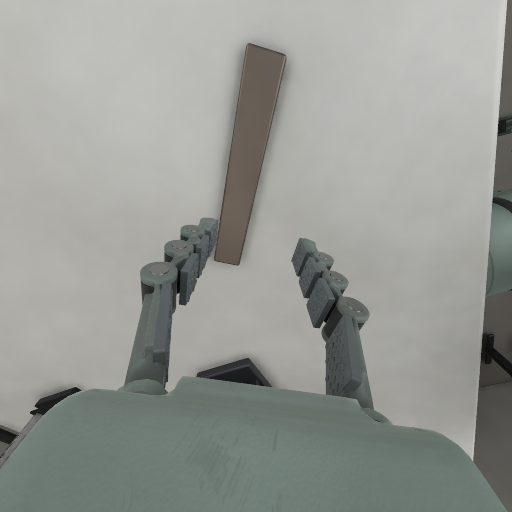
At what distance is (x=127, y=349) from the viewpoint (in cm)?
38.2

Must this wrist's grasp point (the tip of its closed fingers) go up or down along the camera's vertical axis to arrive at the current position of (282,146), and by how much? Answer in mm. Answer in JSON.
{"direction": "up", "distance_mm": 111}

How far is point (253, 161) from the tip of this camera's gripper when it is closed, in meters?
0.115

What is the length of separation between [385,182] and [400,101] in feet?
0.243

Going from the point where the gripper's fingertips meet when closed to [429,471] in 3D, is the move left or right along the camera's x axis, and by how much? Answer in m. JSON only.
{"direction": "right", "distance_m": 0.030}

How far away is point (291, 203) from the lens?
0.243 metres

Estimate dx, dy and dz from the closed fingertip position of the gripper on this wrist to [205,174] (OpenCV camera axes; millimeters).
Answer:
(-57, -88, 78)

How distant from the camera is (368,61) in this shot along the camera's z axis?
180 millimetres

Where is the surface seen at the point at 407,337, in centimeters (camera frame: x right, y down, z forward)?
(26.5, 14.3, 35.6)

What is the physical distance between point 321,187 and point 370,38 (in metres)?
0.124

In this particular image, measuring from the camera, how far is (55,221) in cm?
25.7

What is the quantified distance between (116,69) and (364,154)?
0.824 feet

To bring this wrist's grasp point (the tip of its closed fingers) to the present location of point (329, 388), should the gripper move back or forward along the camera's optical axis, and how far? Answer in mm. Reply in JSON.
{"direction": "back", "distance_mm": 71}

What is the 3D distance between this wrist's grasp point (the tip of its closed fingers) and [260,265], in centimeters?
13.8

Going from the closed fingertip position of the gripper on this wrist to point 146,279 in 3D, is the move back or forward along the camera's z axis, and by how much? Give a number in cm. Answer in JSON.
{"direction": "back", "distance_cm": 6.7}

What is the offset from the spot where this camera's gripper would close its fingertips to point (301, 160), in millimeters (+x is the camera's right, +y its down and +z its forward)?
(49, -99, 70)

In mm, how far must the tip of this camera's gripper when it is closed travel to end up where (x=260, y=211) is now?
111

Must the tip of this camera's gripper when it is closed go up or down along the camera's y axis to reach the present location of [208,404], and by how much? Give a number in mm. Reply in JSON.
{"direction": "down", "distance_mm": 32}

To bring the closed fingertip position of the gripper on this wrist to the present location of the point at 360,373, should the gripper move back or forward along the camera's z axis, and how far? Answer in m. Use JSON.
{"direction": "back", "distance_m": 0.082}

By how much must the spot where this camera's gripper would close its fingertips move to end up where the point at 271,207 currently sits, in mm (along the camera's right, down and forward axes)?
(18, -55, 96)
